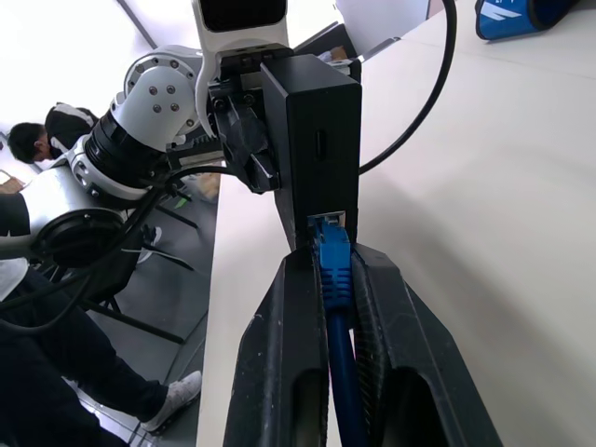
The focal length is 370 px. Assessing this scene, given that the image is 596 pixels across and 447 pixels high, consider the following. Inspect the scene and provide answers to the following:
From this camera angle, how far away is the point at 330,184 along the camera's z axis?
9.9 cm

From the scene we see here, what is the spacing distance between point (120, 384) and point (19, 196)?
85.6cm

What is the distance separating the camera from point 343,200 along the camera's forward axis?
0.102m

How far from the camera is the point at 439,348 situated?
0.062 m

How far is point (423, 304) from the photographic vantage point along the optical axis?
0.069 metres

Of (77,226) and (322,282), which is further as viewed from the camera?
(77,226)

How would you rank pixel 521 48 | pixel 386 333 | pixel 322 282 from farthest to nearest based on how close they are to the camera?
1. pixel 521 48
2. pixel 322 282
3. pixel 386 333

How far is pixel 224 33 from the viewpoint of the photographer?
0.161 metres

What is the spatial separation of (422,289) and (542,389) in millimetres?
85

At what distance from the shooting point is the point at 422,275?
24.5 centimetres

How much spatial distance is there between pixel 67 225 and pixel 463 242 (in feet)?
0.907

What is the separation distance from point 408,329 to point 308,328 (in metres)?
0.017

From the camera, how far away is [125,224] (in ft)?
0.953

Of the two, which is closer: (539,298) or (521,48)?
(539,298)

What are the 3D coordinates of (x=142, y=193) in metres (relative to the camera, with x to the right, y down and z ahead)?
(-0.117, -0.023, 0.284)

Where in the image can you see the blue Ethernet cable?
(334, 270)

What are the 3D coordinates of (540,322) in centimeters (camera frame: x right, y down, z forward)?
(12.6, 5.1, 18.6)

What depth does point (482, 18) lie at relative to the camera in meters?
0.422
